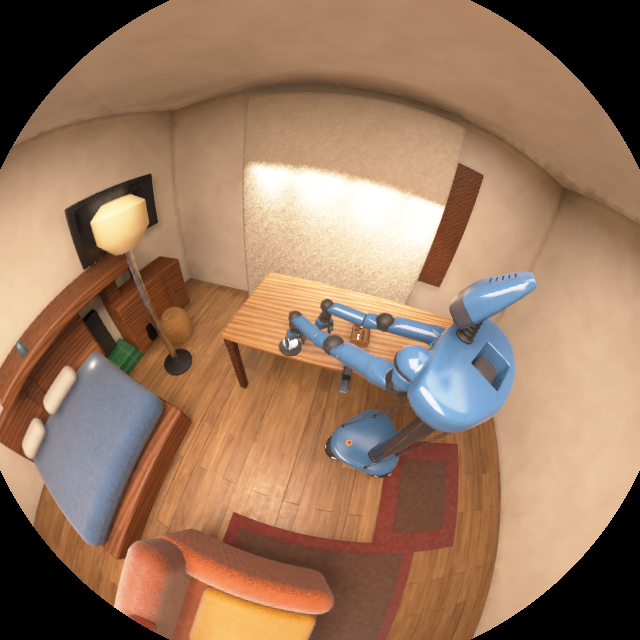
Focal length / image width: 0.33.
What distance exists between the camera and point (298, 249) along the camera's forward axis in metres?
2.162

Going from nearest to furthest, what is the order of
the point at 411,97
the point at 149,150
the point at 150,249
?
1. the point at 411,97
2. the point at 149,150
3. the point at 150,249

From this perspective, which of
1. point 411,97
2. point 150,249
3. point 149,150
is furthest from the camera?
point 150,249

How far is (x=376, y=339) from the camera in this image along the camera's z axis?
1.524 meters

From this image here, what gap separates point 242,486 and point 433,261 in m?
2.808

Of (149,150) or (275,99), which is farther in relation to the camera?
(149,150)

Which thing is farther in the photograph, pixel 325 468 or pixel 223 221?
pixel 223 221

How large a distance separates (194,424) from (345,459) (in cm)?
134.4

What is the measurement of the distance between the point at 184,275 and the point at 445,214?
3701 mm

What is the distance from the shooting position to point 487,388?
1.569ft

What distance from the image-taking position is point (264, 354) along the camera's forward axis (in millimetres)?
2243

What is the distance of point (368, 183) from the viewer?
1562mm

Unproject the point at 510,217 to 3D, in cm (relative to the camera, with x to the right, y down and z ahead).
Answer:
(204.1, -109.8, 144.0)

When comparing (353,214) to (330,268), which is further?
(330,268)

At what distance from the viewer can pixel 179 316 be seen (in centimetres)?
201.6

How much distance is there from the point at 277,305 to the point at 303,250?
2.644 feet

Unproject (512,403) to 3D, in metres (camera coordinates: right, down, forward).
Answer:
(2.206, 0.957, 1.598)

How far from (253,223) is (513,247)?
2.969 meters

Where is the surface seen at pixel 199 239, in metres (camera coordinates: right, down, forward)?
(-1.728, -1.154, 2.570)

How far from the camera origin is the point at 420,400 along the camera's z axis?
482 millimetres

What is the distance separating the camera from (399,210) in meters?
1.653

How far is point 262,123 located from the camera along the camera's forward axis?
51.74 inches

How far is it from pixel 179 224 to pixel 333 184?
2.349 metres
